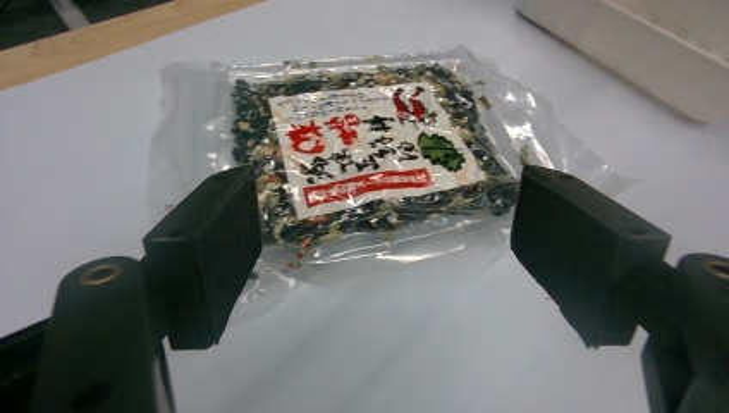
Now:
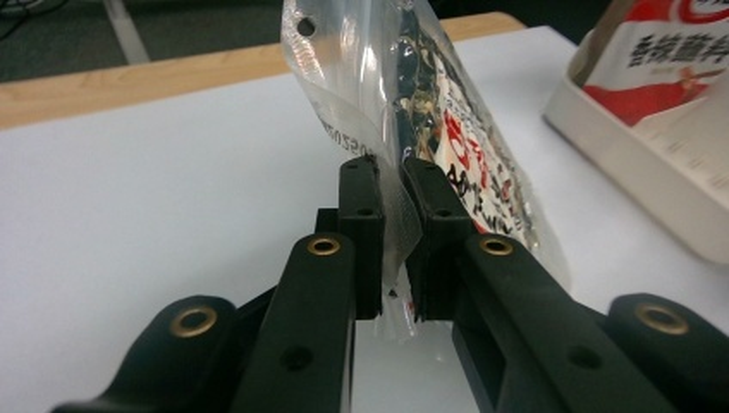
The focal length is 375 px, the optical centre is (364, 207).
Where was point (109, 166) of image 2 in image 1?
[77, 123]
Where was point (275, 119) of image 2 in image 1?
[239, 54]
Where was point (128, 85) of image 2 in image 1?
[80, 46]
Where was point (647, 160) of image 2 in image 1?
[627, 30]
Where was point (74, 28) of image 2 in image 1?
[23, 30]
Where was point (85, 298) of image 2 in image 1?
[81, 246]
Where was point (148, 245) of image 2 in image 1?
[133, 189]
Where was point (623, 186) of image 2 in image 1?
[606, 65]
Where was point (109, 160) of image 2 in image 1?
[76, 119]
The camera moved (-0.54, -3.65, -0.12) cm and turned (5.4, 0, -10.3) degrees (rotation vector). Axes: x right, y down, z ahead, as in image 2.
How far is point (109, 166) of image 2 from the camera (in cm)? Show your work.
Match in image 1: (77, 123)
Lens distortion: small
Corrected for the turn = (77, 123) rotated by (-5.4, 0, 10.3) degrees = (100, 111)
Shift in y = 111 - 166 = -55 px
Pixels from centre = 111 - 207 = -96 px
Depth = (focal length * move down - pixels from centre * move ahead) / shift = (375 * (-3.65) - (-96) * (-0.12)) / (-55) = (-1368.75 - 11.52) / (-55) = -1380.27 / (-55) = 25.1 cm
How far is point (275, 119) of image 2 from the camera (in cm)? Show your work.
Match in image 1: (239, 54)
Lens distortion: small
Corrected for the turn = (239, 54) rotated by (-5.4, 0, 10.3) degrees = (269, 75)
Shift in y = 75 - 119 = -44 px
Pixels from centre = 75 - 207 = -132 px
Depth = (focal length * move down - pixels from centre * move ahead) / shift = (375 * (-3.65) - (-132) * (-0.12)) / (-44) = (-1368.75 - 15.84) / (-44) = -1384.59 / (-44) = 31.5 cm
